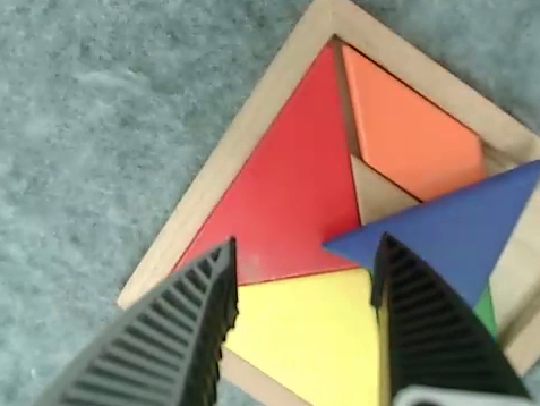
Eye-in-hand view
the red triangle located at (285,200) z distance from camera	144 mm
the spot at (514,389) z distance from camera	80 mm
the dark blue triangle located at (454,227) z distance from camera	138 mm
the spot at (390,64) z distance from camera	133 mm
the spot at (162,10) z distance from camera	140 mm
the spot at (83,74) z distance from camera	145 mm
